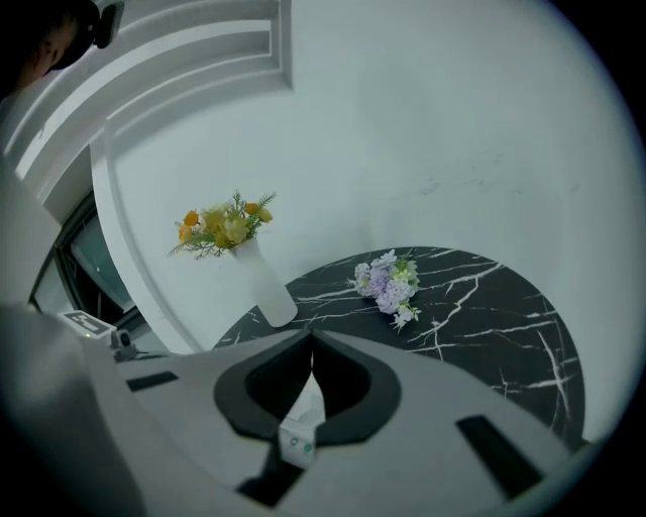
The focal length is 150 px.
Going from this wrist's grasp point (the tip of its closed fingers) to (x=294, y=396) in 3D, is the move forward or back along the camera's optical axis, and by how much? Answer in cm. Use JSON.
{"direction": "back", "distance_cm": 2.7}

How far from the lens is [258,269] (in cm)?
35.4

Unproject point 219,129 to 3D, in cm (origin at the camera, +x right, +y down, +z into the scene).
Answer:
(-41.5, -54.1, 45.9)

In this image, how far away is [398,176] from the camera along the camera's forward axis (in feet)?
1.34

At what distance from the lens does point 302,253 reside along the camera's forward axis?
2.150ft

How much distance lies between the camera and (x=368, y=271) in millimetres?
342

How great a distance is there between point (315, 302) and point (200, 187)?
60.6 cm

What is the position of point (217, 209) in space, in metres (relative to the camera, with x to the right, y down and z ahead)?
(-0.225, -0.109, 0.296)

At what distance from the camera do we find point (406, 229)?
1.594 ft

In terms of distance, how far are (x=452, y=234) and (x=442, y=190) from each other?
124mm

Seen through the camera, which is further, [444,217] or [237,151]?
[237,151]

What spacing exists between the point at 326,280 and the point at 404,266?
0.29m

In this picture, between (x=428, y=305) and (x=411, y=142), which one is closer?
(x=428, y=305)

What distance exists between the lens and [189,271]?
496mm

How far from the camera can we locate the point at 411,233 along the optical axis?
474 mm

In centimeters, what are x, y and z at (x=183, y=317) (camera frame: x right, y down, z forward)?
(-57.2, 25.1, 49.6)

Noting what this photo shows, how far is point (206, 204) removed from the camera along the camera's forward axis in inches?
19.39

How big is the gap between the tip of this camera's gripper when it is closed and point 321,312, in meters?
0.28

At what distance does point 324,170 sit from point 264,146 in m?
0.28

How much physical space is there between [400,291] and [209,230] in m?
0.41

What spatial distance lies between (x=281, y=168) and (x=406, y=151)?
1.551ft

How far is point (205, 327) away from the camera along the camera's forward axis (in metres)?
0.54

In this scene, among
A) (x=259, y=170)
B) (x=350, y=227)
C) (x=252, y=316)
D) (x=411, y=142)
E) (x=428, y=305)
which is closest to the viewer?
(x=428, y=305)

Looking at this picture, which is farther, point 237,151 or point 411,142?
point 237,151

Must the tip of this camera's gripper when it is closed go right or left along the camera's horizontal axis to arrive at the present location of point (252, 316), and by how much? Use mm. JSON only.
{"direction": "left", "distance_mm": 224}

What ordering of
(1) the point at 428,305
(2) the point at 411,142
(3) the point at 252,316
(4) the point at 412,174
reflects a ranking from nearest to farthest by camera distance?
1. (1) the point at 428,305
2. (2) the point at 411,142
3. (4) the point at 412,174
4. (3) the point at 252,316

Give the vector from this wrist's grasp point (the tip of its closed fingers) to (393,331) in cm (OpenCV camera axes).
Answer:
(13.8, 7.6, 13.0)
